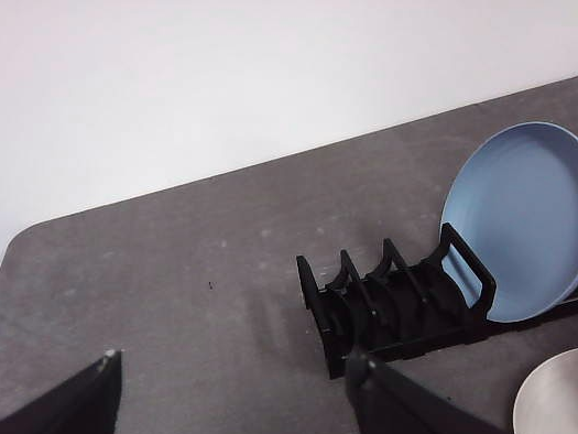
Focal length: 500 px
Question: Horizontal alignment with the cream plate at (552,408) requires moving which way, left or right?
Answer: right

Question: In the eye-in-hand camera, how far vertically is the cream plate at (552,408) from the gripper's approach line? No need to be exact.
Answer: down 209 millimetres

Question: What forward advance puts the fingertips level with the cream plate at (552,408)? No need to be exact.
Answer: roughly 266 millimetres

